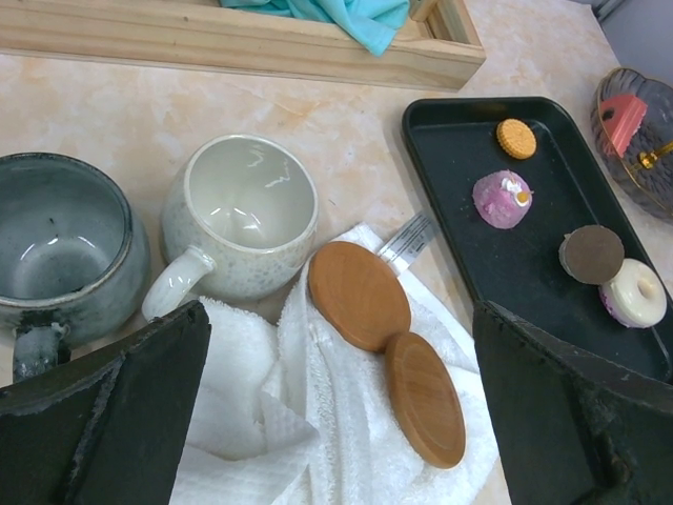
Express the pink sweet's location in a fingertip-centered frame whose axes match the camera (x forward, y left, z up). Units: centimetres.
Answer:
27.2, -15.0, 7.3
